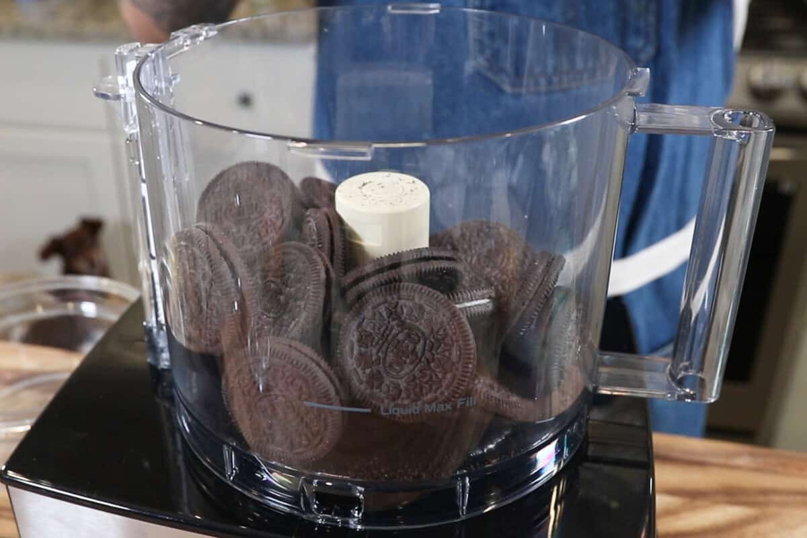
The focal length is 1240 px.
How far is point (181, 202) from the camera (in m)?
0.417
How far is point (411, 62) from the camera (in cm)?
55.2
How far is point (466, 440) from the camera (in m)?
0.407
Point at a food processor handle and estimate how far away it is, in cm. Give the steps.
Position in the image: (705, 255)
Edges: (671, 399), (734, 110)
Apparent span = √((734 − 671)² + (399 − 110)²) = 296 px
Physical span ≈ 10.3 cm
Distance from the camera = focal length × physical span ÷ apparent span = 1240 × 10.3 ÷ 296 = 43.1 cm
